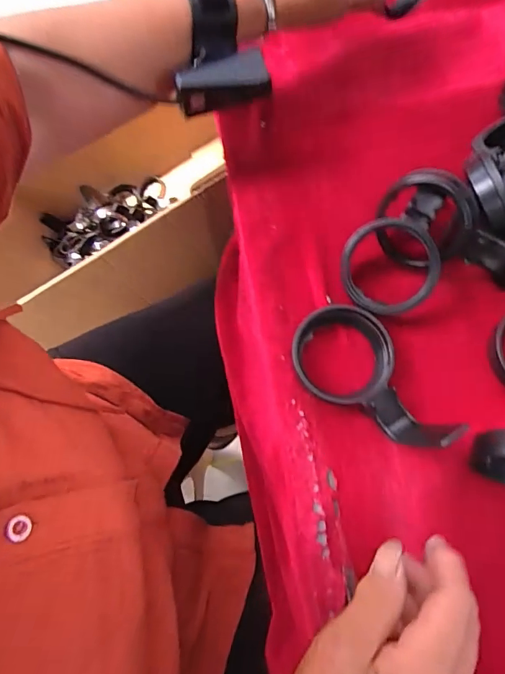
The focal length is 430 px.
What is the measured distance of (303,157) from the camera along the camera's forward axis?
14.67 inches

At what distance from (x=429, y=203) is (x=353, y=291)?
0.082m

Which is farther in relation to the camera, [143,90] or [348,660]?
[143,90]

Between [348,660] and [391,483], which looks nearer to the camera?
[348,660]

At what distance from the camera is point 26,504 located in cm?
21.6

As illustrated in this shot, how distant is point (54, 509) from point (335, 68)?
0.439 metres

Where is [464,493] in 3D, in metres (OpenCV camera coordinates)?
(0.141, 0.104, 0.285)

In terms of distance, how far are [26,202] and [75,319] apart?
60.2cm

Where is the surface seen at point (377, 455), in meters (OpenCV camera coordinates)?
(0.085, 0.081, 0.291)

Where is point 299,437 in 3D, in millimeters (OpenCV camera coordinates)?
(33, 71, 300)

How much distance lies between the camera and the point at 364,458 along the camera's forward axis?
29.2 centimetres

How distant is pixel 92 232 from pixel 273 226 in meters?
0.824

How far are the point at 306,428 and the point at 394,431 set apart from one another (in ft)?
0.196

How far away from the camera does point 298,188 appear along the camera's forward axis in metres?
0.364

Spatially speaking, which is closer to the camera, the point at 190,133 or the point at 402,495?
the point at 402,495

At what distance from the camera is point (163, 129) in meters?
1.033

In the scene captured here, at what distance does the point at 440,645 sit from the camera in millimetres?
192

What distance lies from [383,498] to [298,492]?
0.185 ft

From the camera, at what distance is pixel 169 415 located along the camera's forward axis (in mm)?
434

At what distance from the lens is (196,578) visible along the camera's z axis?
1.172ft

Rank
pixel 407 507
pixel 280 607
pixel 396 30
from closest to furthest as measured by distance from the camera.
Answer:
pixel 407 507 < pixel 280 607 < pixel 396 30

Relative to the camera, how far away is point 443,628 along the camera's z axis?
197 millimetres

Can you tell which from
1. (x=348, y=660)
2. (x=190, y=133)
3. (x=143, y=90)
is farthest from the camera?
(x=190, y=133)
